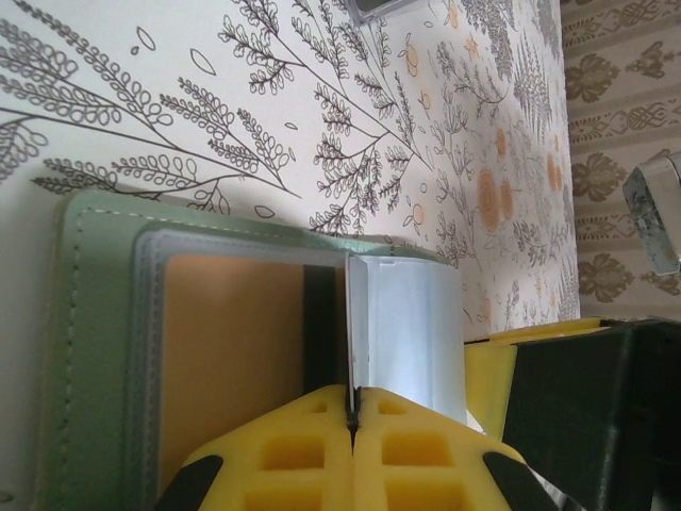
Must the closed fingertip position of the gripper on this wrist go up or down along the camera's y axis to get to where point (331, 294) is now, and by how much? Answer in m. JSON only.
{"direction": "up", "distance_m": 0.023}

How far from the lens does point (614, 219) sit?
0.563 m

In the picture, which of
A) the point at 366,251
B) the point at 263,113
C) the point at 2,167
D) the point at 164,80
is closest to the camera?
the point at 2,167

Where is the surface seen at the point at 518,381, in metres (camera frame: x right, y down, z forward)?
(0.062, 0.044, 0.146)

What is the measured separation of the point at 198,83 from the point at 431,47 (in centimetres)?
14.2

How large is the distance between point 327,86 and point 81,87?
0.245 feet

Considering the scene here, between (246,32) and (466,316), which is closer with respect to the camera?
(246,32)

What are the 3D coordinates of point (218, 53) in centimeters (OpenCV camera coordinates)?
(-3.0, -4.8, 9.8)

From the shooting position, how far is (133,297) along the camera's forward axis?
0.076 metres

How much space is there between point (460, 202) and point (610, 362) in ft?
0.354

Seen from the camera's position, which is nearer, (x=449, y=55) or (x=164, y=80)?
(x=164, y=80)

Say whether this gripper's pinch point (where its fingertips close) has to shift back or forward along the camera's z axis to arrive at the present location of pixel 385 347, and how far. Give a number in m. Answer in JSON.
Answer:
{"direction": "forward", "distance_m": 0.039}

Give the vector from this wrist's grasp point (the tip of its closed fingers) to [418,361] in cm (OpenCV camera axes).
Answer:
(2.4, 0.2, 4.8)

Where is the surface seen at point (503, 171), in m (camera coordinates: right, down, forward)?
(0.110, -0.058, 0.285)

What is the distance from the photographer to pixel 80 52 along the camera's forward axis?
7.3cm

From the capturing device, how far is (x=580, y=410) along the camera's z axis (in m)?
0.135

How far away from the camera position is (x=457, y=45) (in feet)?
0.739

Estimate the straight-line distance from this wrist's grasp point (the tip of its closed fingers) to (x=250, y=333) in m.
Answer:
0.029

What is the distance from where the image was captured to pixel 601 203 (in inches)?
22.53

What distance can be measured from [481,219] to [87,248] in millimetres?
211

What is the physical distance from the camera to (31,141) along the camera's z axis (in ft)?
0.219

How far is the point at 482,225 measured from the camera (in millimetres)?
242

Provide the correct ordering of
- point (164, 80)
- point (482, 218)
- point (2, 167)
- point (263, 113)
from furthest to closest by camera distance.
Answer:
point (482, 218), point (263, 113), point (164, 80), point (2, 167)

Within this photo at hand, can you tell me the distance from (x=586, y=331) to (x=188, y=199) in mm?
132

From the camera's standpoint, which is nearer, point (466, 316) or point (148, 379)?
point (148, 379)

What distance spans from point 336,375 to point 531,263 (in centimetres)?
26.7

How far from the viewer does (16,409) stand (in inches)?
2.49
